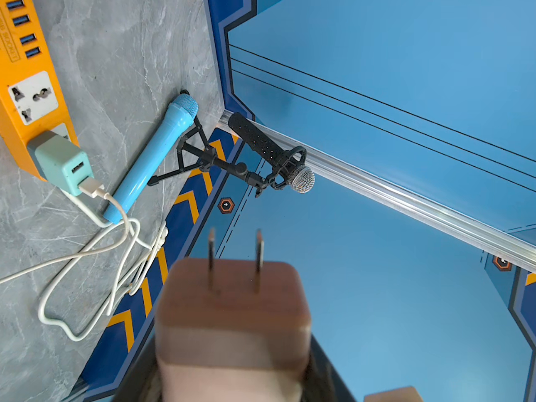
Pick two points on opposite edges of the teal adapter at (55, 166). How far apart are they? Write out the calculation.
Actual size ≈ 4.0 cm
Edge pixels: (46, 179), (72, 143)
Apparent size = √((72 - 46)² + (179 - 143)²) = 44 px
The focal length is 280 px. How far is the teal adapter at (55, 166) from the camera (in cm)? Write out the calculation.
Distance = focal length · actual size / apparent size = 280 · 4.0 / 44 = 25.5 cm
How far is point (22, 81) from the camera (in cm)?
21.8
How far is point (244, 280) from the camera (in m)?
0.080
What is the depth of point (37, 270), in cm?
35.8
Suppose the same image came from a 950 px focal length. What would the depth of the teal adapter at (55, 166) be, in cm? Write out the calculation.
Distance = focal length · actual size / apparent size = 950 · 4.0 / 44 = 86.4 cm
